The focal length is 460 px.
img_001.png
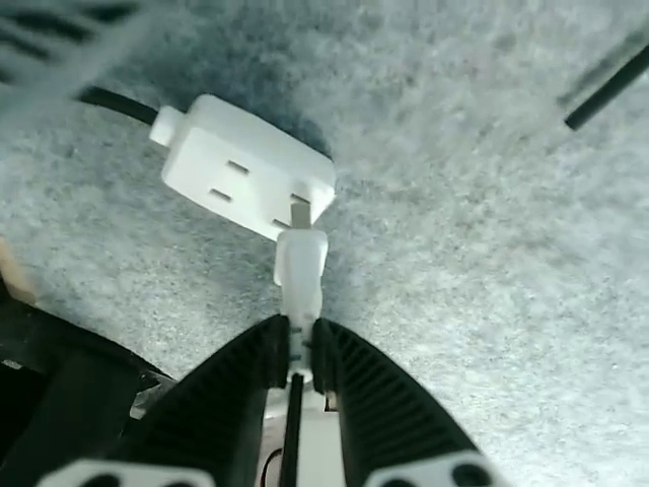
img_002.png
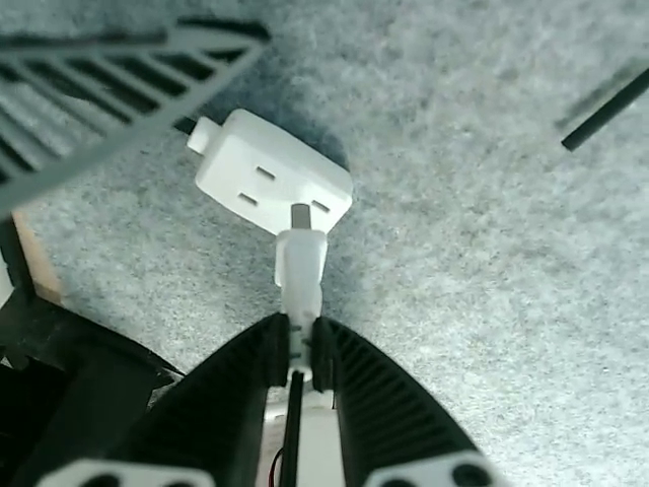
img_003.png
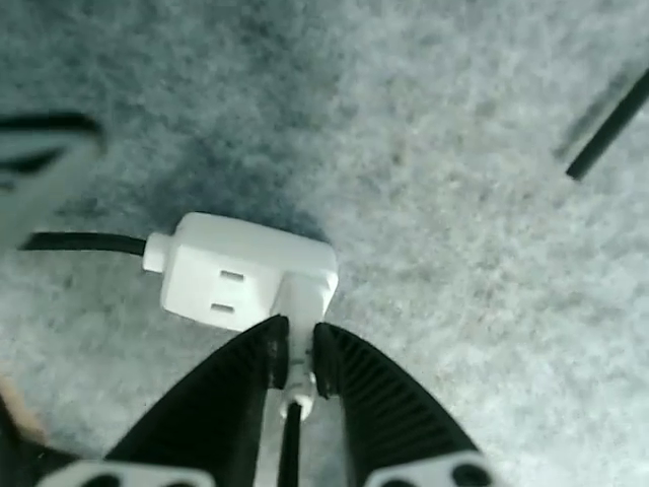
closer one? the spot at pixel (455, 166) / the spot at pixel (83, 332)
the spot at pixel (455, 166)
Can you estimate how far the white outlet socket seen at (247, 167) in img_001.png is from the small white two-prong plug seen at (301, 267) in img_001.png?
1.3 inches
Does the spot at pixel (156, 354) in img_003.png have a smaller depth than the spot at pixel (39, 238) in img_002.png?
yes
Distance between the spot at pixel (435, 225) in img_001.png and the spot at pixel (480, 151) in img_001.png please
1.3 inches
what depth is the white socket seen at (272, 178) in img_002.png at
6.1 inches
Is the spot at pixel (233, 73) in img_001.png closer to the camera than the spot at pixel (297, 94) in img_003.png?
no
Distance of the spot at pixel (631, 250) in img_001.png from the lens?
7.1 inches
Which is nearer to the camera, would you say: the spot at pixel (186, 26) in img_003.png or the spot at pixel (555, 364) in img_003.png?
the spot at pixel (186, 26) in img_003.png
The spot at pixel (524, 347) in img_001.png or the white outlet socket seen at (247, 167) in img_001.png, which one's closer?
the white outlet socket seen at (247, 167) in img_001.png
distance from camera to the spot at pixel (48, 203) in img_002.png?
7.0 inches
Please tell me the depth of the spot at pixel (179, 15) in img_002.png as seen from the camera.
5.4 inches
